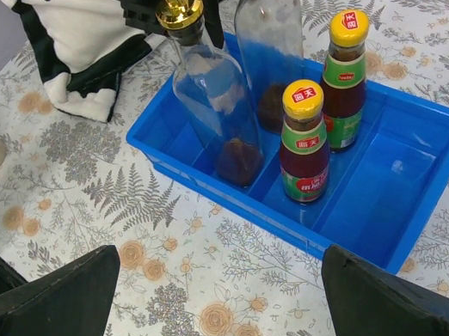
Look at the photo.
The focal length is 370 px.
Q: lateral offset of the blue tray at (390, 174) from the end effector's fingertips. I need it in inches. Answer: right 8.3 in
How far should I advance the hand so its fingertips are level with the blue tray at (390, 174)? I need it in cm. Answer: 24.3 cm
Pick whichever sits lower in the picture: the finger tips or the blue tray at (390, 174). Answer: the finger tips
